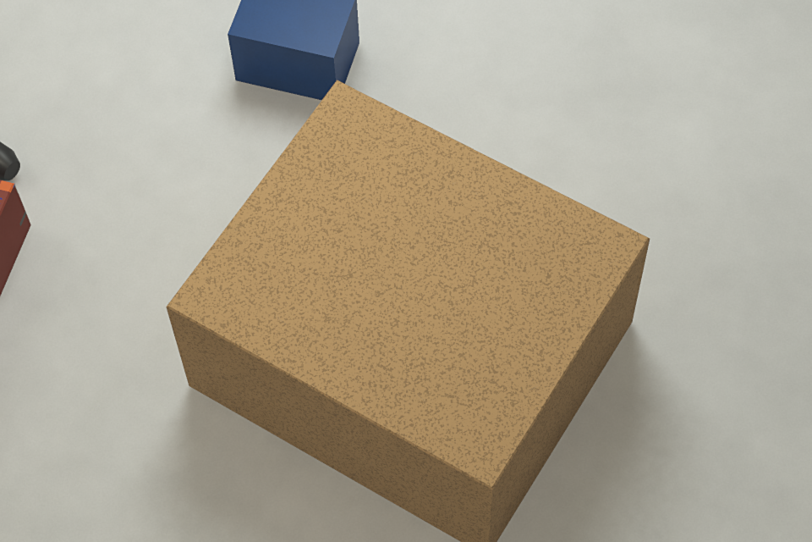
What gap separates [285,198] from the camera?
85.2 cm

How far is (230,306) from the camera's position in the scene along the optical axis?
0.825m

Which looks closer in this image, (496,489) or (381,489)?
(496,489)

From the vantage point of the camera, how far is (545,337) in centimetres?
81.5

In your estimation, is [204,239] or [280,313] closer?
[280,313]

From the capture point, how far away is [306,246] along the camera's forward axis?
83.9 cm

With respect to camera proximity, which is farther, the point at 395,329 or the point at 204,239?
the point at 204,239

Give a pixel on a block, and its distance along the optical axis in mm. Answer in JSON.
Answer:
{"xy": [294, 44], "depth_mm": 949}

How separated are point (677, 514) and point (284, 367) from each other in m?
0.208

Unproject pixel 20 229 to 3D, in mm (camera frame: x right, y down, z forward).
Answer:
(-201, -22, 935)

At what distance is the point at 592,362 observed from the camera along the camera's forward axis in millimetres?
861

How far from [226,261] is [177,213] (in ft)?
0.406

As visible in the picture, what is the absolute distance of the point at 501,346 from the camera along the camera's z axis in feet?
2.668

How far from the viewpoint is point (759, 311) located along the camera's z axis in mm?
919

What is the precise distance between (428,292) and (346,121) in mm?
102

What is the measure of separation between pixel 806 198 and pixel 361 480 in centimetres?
28.3

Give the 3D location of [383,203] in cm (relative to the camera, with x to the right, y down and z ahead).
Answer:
(-1.1, -3.2, 85.0)

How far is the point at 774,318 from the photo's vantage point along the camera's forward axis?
916 millimetres
